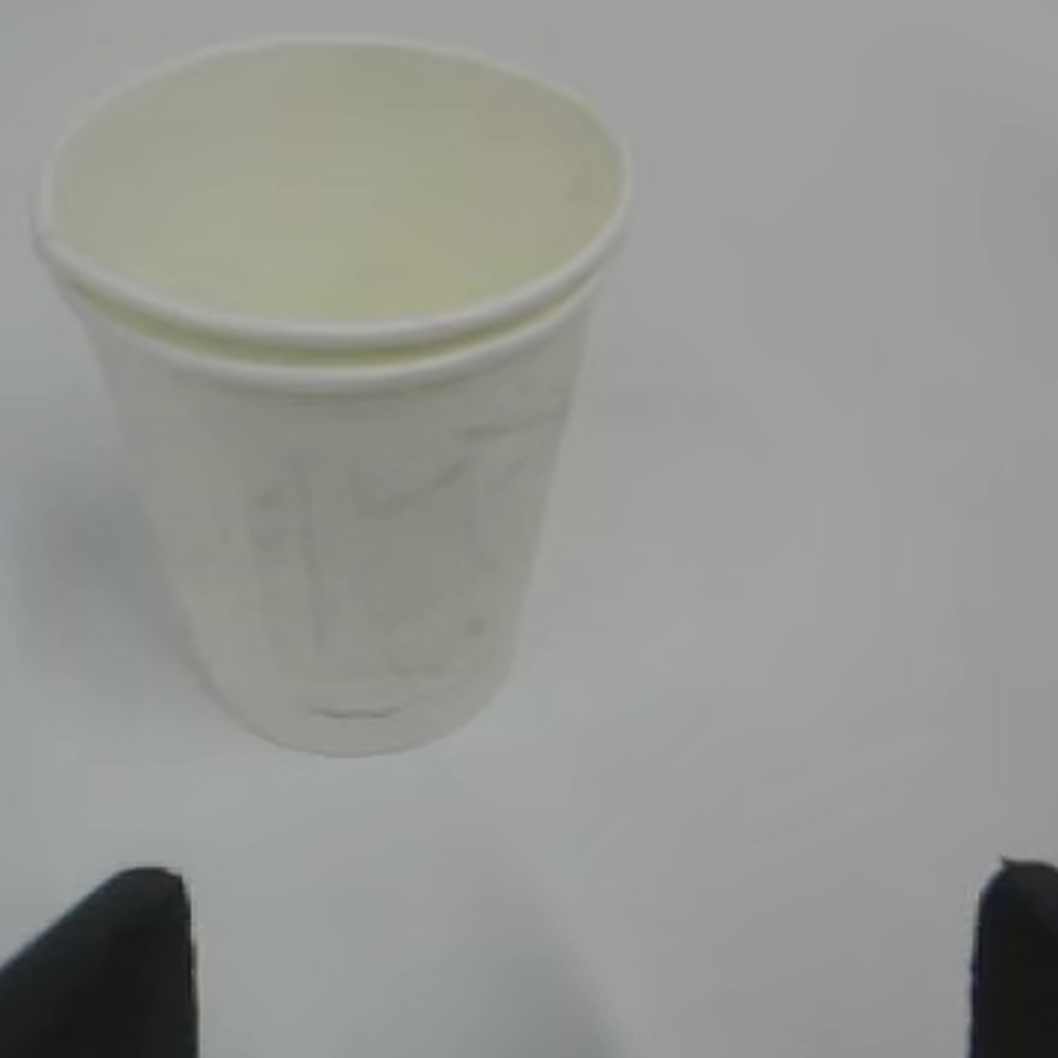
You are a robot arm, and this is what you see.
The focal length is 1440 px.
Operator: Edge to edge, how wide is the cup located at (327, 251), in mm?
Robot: 62mm
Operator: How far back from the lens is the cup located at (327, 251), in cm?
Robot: 21.7cm
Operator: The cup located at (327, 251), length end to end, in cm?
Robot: 9.5cm
